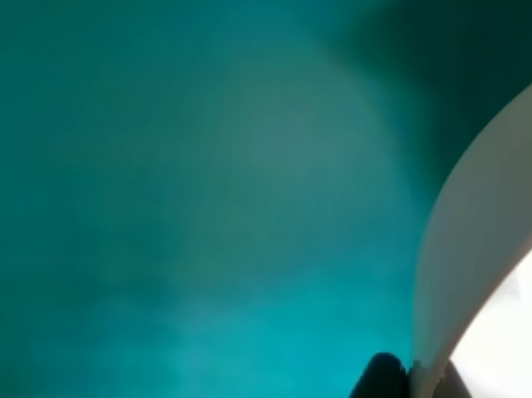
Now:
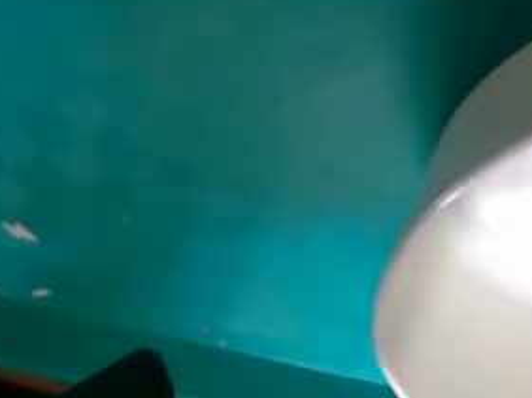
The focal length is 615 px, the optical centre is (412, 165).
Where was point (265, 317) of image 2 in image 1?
out of view
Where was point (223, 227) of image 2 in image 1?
[55, 328]
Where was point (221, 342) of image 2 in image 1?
out of view
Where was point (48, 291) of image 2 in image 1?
out of view
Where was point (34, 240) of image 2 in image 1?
out of view
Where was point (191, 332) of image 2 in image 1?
out of view
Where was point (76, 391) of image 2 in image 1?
on the gripper
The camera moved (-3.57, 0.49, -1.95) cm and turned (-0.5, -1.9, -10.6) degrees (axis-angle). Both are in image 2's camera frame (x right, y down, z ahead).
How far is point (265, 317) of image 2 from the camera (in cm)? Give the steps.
In image 1: out of view, so can't triangulate
Estimated depth: about 19.9 cm
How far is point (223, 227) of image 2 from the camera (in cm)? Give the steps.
In image 1: (55, 328)
Lens distortion: small
With the camera's turn undone = (55, 328) rotated by (0.5, 1.9, 10.6) degrees = (60, 254)
Shift in x = 60 - 223 = -163 px
Pixels from centre = 60 - 412 = -352 px
Depth = (focal length * move right - pixels from centre * move ahead) / shift = (615 * (-3.57) - (-352) * (-1.95)) / (-163) = (-2195.55 - 686.4) / (-163) = -2881.95 / (-163) = 17.7 cm
